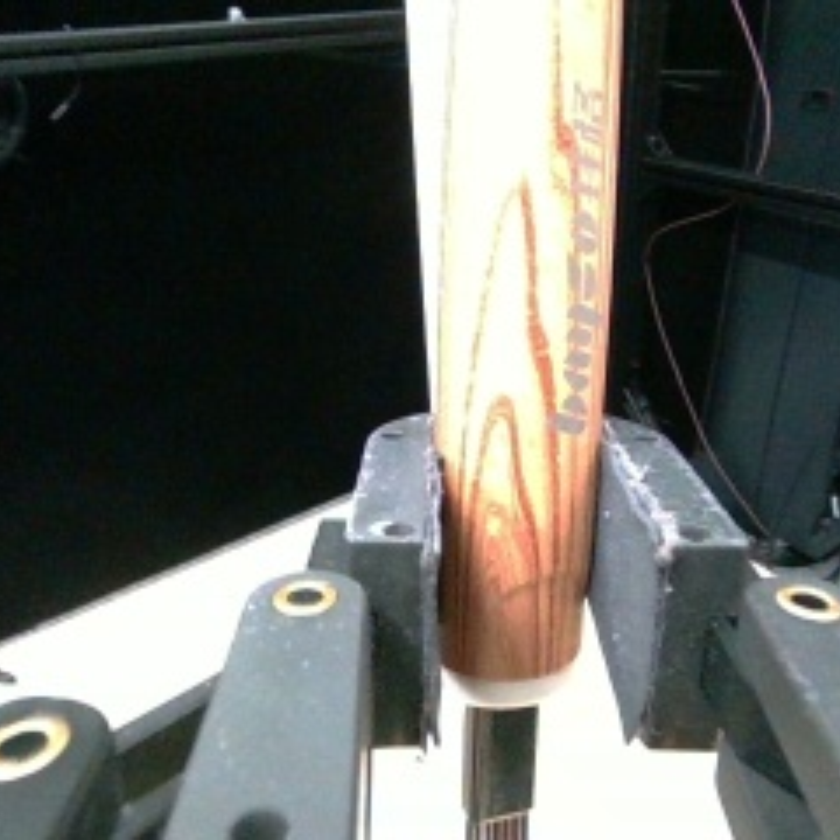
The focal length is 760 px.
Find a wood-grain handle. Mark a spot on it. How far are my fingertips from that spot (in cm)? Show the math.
Where the fingertips would meet: pixel (496, 464), depth ~ 11.2 cm
Wood-grain handle: pixel (533, 47), depth ~ 8.4 cm
Forward = object depth - fingertip depth = 8.4 - 11.2 = -2.8 cm
Right of the fingertips ~ 0.2 cm
Down from the fingertips ~ -4.8 cm
Straight-line distance = sqrt(forward**2 + right**2 + down**2) = sqrt((-2.8)**2 + 0.2**2 + (-4.8)**2) = 5.6 cm
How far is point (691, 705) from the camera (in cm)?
7.9
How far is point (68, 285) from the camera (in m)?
1.038
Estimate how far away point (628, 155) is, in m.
1.305
